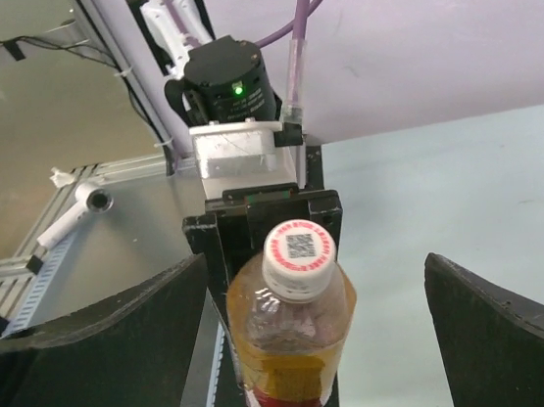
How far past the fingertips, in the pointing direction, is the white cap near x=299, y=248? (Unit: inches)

~0.3 inches

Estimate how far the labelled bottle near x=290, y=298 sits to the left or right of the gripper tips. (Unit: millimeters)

11 millimeters to the left

